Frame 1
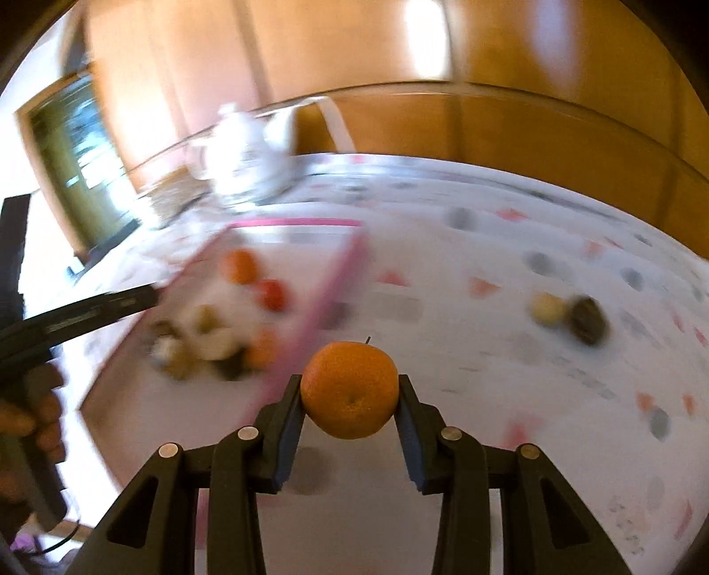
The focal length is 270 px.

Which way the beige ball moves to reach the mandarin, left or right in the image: left.
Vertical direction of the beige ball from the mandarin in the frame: up
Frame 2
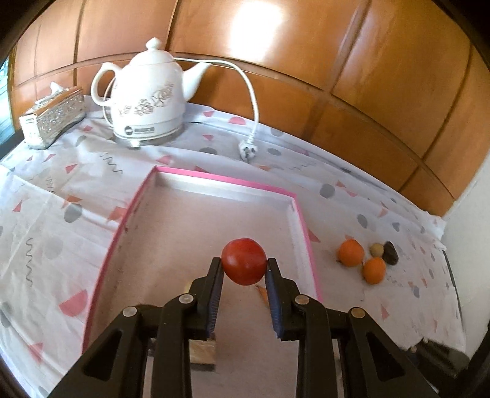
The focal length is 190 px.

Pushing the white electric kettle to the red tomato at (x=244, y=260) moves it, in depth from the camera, closer
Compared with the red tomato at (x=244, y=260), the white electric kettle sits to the left in the photo.
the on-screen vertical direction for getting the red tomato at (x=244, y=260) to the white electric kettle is up
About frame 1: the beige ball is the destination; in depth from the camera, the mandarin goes farther
